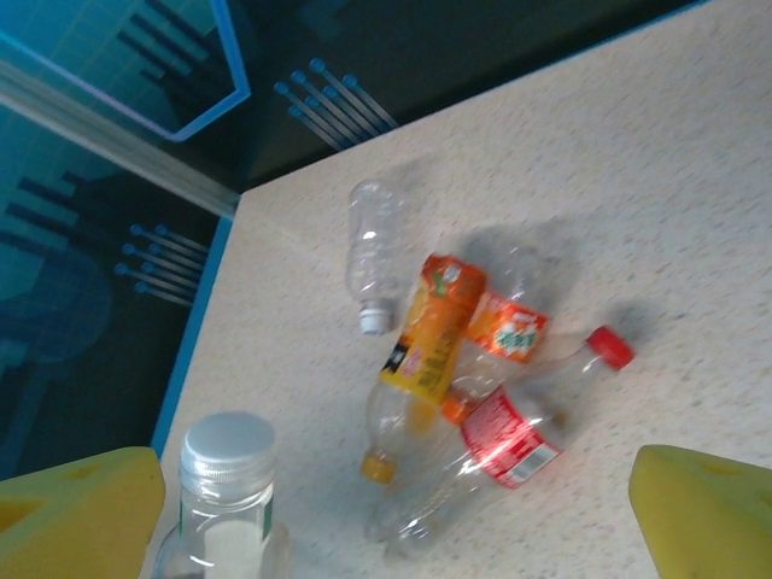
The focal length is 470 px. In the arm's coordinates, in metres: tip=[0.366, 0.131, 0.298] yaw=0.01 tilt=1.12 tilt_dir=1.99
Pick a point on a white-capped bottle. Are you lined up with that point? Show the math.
White-capped bottle: at (228, 495)
Where the gripper would land, going straight down: (690, 528)
Error right in the picture ≈ -0.119 m
Error up in the picture ≈ 0.007 m
Picture right, in the arm's axes = (cos(yaw), sin(yaw)) = (cos(0.01), sin(0.01)) = (1.000, 0.010)
Picture up, in the arm's axes = (-sin(yaw), cos(yaw)) = (-0.010, 1.000)
Move = error right · picture right + error up · picture up = -0.119 · (1.000, 0.010) + 0.007 · (-0.010, 1.000) = (-0.119, 0.006) m
New position = tip + move = (0.366, 0.131) + (-0.119, 0.006) = (0.247, 0.137) m
Distance to move = √((-0.119)² + 0.006²) = 0.119 m
Lined up (within 0.02 m)? 0.119 ≥ 0.02, so no
